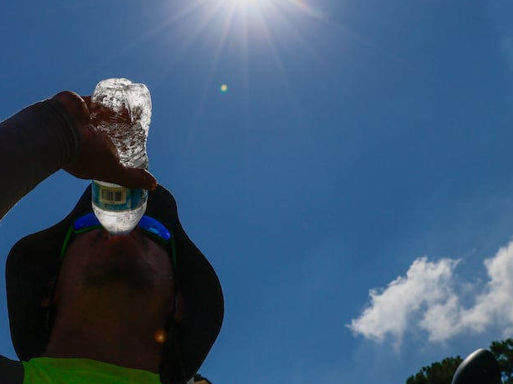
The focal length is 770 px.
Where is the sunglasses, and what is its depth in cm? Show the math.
Position in the image: (142, 223)
Edge pixels: (68, 227), (173, 236)
Size in pixels = √((173 - 68)² + (236 - 227)²) = 105 px
True size ≈ 14.3 cm
Depth = focal length × true size / size in pixels = 770 × 14.3 / 105 = 104.9 cm
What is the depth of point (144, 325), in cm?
96.5
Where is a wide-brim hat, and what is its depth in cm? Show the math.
Position in the image: (49, 256)
Edge pixels: (7, 275), (222, 294)
Size in pixels = √((222 - 7)² + (294 - 275)²) = 216 px
True size ≈ 30.7 cm
Depth = focal length × true size / size in pixels = 770 × 30.7 / 216 = 109.4 cm
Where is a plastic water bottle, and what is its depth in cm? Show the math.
Position in the image: (129, 152)
Edge pixels: (119, 234), (125, 80)
Size in pixels = √((125 - 119)² + (234 - 80)²) = 154 px
True size ≈ 19.1 cm
Depth = focal length × true size / size in pixels = 770 × 19.1 / 154 = 95.5 cm
